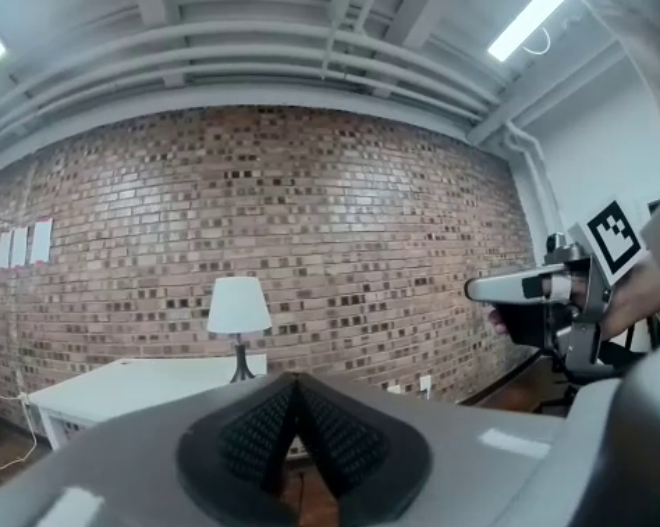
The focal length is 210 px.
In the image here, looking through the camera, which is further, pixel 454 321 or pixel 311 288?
pixel 454 321

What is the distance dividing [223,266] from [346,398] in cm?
106.7

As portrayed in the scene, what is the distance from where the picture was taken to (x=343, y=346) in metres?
1.13

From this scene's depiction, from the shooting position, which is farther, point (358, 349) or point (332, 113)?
point (332, 113)

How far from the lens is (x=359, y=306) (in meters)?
1.20

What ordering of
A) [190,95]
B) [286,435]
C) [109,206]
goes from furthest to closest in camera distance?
[190,95]
[109,206]
[286,435]

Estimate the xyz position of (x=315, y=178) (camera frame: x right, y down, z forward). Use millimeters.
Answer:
(-80, -526, 1249)

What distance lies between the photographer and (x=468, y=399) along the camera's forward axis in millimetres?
1393

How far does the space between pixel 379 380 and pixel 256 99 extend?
6.723 ft

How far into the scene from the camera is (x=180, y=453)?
0.113 ft

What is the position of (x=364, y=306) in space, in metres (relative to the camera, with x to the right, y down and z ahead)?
(0.200, 0.248, 1.207)

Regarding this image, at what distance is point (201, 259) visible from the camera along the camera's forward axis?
95.7cm

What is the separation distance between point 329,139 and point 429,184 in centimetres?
84.0

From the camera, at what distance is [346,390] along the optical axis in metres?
0.09

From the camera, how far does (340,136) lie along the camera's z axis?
4.520 feet

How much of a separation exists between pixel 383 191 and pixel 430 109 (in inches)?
52.34

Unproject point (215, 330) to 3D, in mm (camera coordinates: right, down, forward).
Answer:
(-334, 199, 539)

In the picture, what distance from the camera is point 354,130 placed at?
4.701 feet

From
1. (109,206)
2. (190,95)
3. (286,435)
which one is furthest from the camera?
(190,95)

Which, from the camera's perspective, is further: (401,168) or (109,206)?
(401,168)

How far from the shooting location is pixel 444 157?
5.633 ft

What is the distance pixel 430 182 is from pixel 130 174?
2.12 m

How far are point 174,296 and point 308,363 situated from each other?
793 mm
